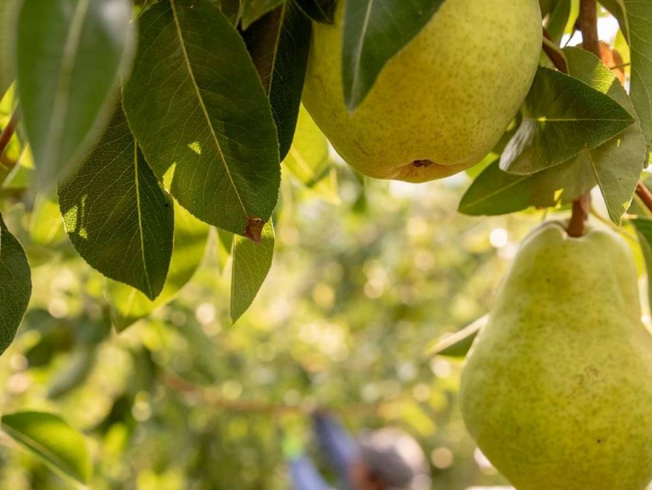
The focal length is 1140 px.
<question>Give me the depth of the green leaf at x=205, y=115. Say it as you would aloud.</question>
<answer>Three hundred seventy-five millimetres.</answer>
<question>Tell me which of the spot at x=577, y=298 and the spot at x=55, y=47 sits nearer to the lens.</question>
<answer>The spot at x=55, y=47.</answer>
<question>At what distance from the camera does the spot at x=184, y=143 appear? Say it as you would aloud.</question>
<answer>Three hundred eighty-one millimetres.</answer>
